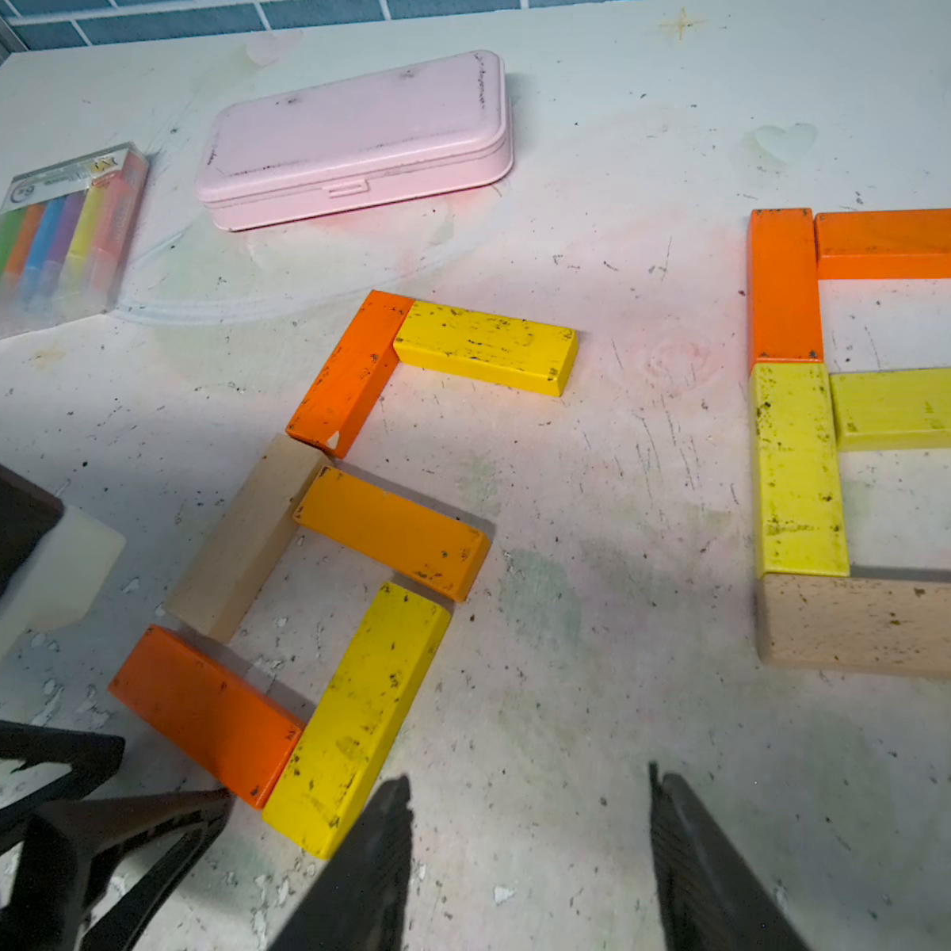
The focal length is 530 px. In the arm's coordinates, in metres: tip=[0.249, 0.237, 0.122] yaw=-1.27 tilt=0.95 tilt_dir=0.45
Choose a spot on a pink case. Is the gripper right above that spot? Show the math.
Pink case: at (357, 139)
Where the gripper would land: (580, 793)
Gap right in the image ~ -0.117 m
Gap up in the image ~ 0.326 m
Image right, in the arm's axes = (cos(yaw), sin(yaw)) = (cos(-1.27), sin(-1.27)) = (0.296, -0.955)
Image up, in the arm's axes = (-sin(yaw), cos(yaw)) = (0.955, 0.296)
Move = gap right * image right + gap up * image up = -0.117 * (0.296, -0.955) + 0.326 * (0.955, 0.296) = (0.277, 0.208) m
Goal = tip + move = (0.249, 0.237) + (0.277, 0.208) = (0.526, 0.445) m
Distance to move = sqrt(0.277**2 + 0.208**2) = 0.346 m
Lined up (within 0.02 m)? 0.346 >= 0.02, so no
